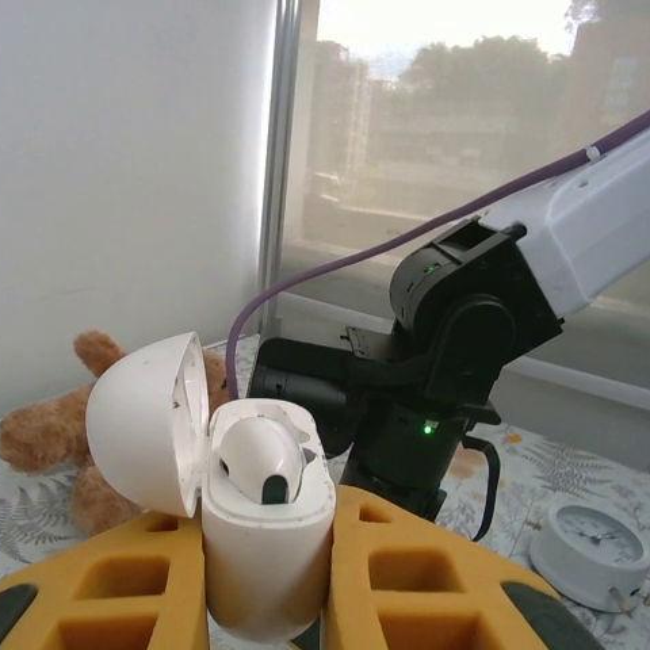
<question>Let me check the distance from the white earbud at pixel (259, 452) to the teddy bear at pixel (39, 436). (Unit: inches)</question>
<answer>16.7 inches</answer>
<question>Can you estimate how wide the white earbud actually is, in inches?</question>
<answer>0.5 inches</answer>
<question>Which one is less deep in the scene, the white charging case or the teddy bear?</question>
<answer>the white charging case</answer>
